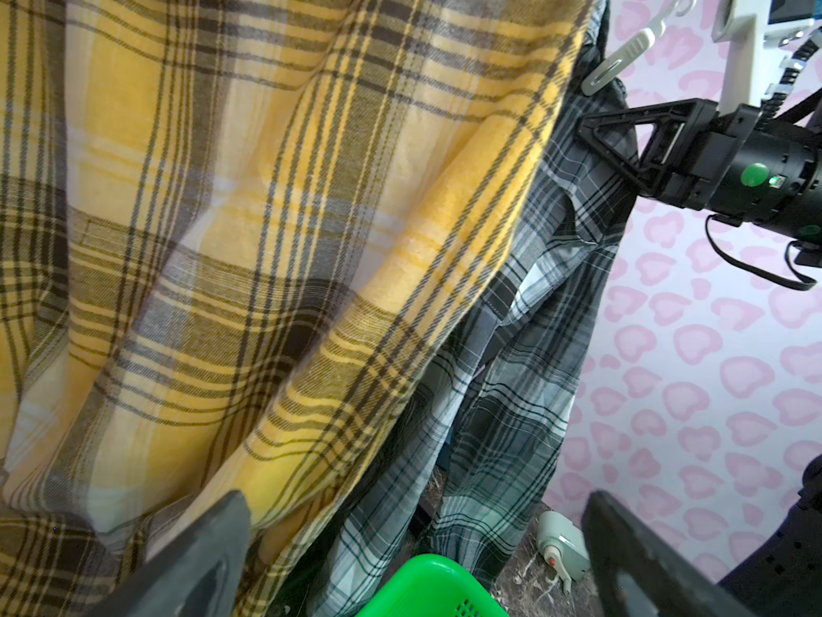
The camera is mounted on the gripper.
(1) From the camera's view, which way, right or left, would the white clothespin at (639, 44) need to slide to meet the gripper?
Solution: left
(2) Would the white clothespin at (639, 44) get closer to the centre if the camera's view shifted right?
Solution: yes
